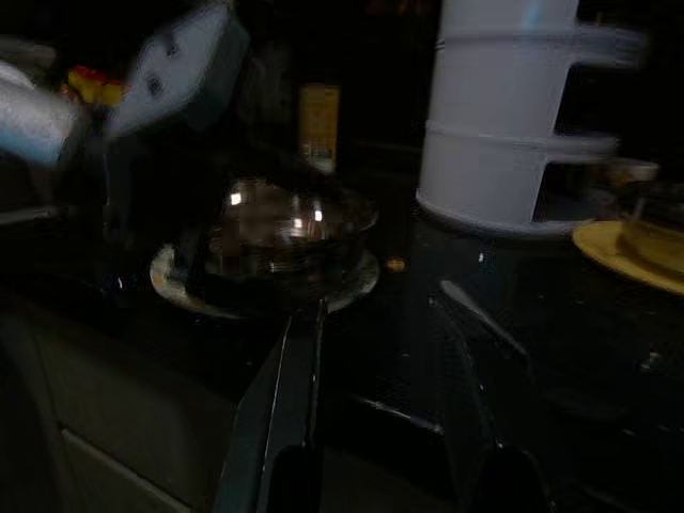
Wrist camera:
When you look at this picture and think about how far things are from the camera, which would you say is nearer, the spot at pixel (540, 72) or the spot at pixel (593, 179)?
spot at pixel (540, 72)
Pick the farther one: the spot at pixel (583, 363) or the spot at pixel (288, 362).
spot at pixel (583, 363)
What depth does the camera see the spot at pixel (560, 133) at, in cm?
47.8
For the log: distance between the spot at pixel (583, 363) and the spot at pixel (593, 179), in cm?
41.3
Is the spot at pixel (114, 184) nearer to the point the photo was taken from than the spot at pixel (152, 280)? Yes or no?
yes
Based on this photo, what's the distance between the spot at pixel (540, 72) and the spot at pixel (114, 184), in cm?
42.6
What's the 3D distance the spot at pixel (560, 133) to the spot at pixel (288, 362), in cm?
49.6
